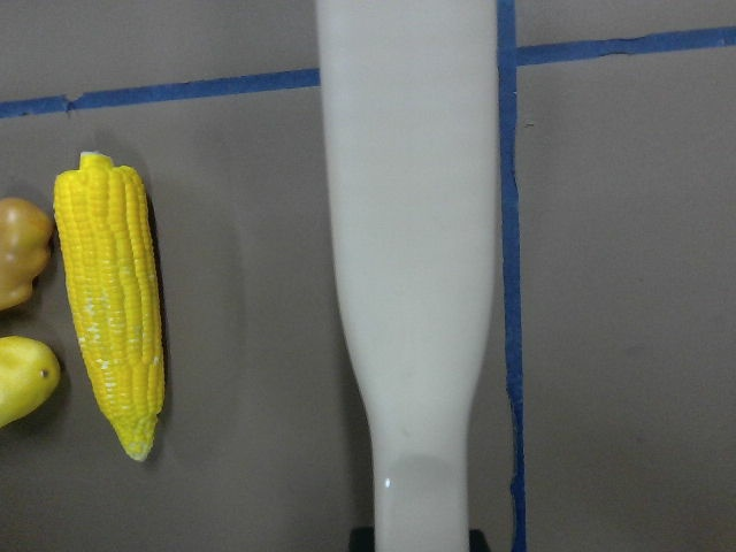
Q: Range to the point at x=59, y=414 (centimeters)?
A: It's roughly 36.8 cm from the lens.
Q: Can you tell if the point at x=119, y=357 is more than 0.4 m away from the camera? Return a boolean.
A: False
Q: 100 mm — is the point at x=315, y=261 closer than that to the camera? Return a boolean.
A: False
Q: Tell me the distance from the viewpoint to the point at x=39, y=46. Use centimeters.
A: About 33.0 cm from the camera.
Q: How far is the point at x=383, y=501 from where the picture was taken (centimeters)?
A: 12.7 cm from the camera.
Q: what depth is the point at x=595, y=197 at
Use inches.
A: Close to 12.0 in.
